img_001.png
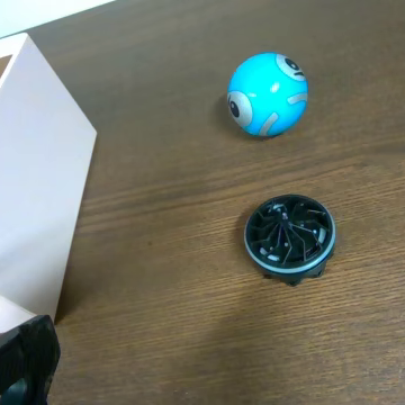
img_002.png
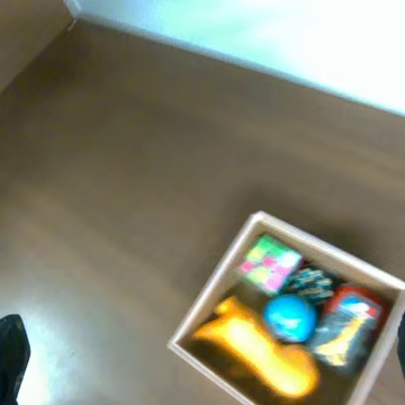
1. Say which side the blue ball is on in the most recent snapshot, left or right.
Right
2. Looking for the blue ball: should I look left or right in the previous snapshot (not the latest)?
Right
